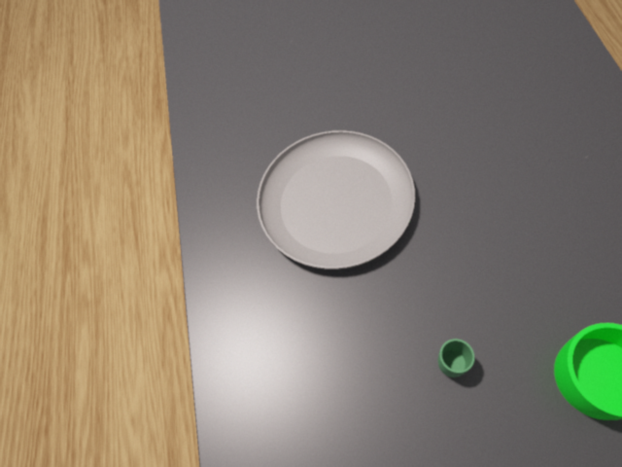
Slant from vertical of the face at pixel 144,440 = 90 deg
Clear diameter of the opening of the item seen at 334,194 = 19 cm
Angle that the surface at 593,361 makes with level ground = 0 deg
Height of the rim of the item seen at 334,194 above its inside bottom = 2 cm
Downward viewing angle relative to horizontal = 63 deg
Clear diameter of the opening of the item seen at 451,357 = 3 cm
